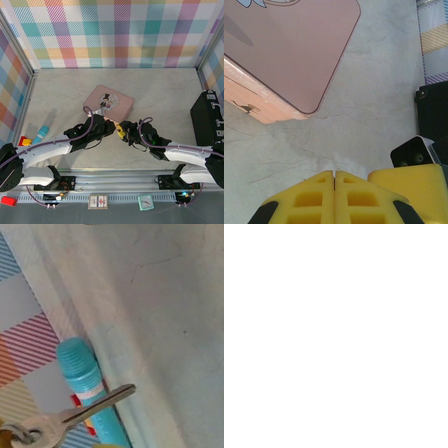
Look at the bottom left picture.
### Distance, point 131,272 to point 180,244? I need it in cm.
Approx. 7.9 cm.

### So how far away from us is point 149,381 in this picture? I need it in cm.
Approx. 40.7 cm.

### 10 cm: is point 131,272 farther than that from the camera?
Yes.

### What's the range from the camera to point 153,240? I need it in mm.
Approx. 280 mm.

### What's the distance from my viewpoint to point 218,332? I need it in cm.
Approx. 27.0 cm.

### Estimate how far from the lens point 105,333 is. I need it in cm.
Approx. 45.1 cm.

